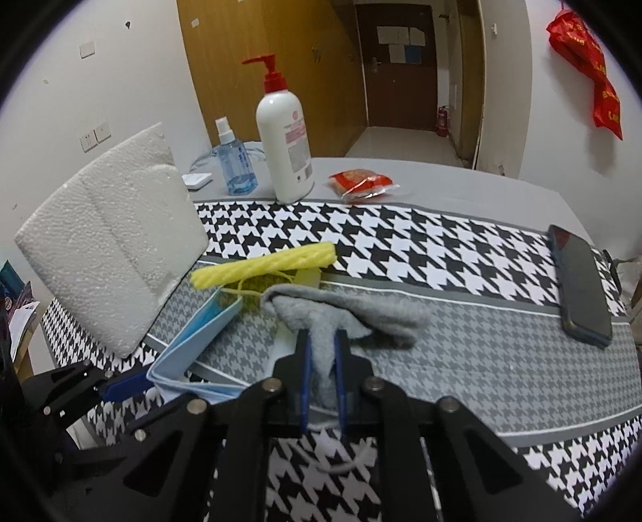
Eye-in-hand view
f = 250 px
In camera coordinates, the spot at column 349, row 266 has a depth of 221 mm.
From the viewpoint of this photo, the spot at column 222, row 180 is 427 mm away.
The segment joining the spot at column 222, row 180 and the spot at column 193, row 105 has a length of 1301 mm.
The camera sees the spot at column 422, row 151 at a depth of 2325 mm.
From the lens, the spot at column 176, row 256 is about 226 mm away.
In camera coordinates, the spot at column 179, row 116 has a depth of 1078 mm.
